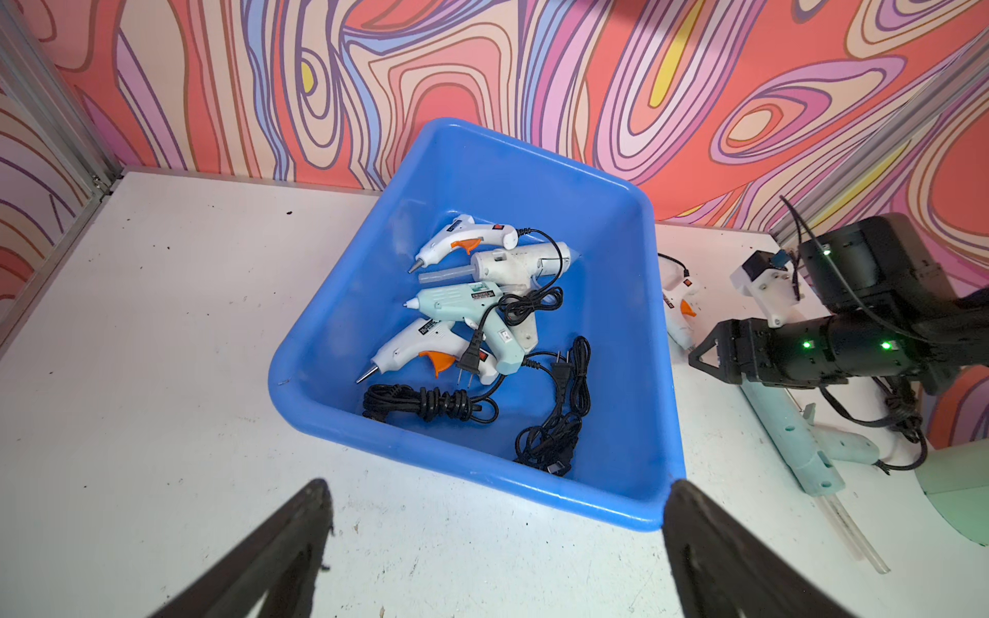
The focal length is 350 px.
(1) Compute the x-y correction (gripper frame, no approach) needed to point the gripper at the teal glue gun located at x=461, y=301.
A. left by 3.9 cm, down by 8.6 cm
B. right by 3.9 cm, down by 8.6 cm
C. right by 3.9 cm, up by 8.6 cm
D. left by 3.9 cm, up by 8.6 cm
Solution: A. left by 3.9 cm, down by 8.6 cm
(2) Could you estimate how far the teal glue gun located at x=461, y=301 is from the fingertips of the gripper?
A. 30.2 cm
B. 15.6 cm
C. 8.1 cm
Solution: A. 30.2 cm
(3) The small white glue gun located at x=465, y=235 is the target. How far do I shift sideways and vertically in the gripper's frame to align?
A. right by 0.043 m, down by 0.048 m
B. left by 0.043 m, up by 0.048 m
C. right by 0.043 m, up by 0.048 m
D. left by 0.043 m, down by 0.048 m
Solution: D. left by 0.043 m, down by 0.048 m
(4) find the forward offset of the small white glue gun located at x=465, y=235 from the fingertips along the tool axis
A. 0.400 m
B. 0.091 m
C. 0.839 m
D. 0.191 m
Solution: A. 0.400 m
